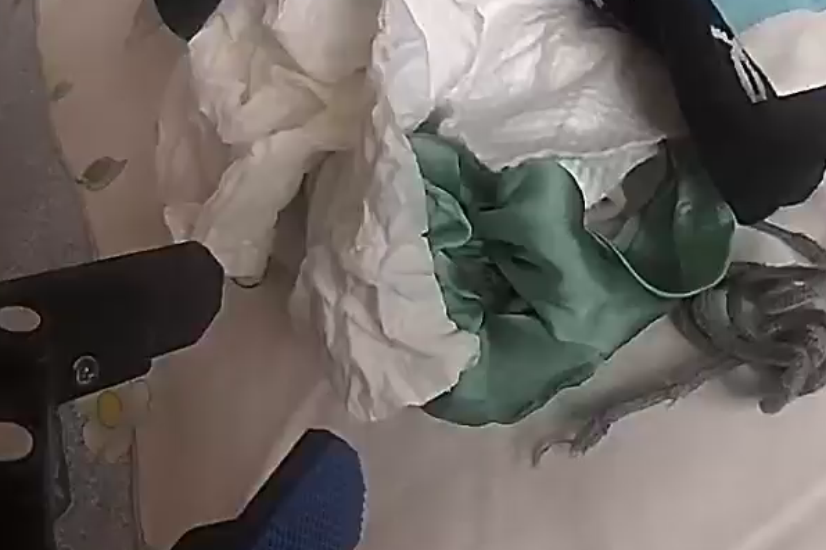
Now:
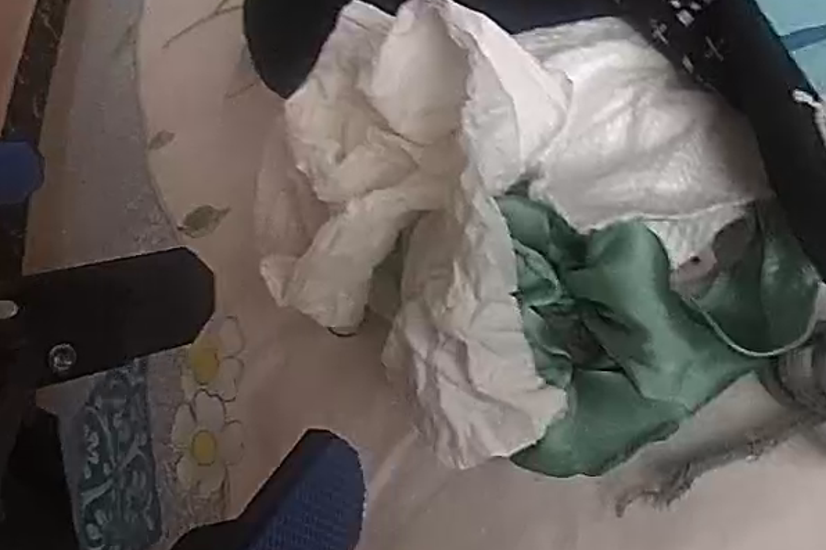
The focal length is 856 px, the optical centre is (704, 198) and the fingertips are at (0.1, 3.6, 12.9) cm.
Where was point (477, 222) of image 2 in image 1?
[388, 160]
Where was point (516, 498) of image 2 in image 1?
[429, 449]
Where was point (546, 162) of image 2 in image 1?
[455, 100]
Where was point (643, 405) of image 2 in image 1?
[557, 349]
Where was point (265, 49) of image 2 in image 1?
out of view
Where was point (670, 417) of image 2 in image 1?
[584, 361]
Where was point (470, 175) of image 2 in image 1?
[381, 111]
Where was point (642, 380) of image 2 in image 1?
[556, 323]
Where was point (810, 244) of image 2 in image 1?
[725, 184]
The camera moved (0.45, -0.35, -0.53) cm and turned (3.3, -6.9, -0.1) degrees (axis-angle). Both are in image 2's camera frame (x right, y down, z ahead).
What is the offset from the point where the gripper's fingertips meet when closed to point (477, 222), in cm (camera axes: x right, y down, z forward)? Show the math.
Same point in image 1: (388, 160)
Lens distortion: too large to triangulate
Depth ≈ 18.7 cm
Right of the camera = (x - centre x) × depth / focal length = (477 - 704) × 18.7 / 856 = -5.0 cm
Down from the camera = (y - centre y) × depth / focal length = (222 - 198) × 18.7 / 856 = 0.5 cm
Offset = (right, down, depth) - fingertips = (-5.0, 0.5, 18.7) - (0.1, 3.6, 12.9) = (-5.1, -3.1, 5.8) cm
Between the fingers? no
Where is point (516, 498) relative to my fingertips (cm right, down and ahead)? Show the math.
Same point in image 1: (429, 449)
Lens distortion: too large to triangulate
Depth ≈ 24.4 cm
Right of the camera ≈ -5.7 cm
Down from the camera ≈ 9.1 cm
Offset = (right, down, depth) - fingertips = (-5.7, 9.1, 24.4) - (0.1, 3.6, 12.9) = (-5.8, 5.5, 11.5) cm
Between the fingers? no
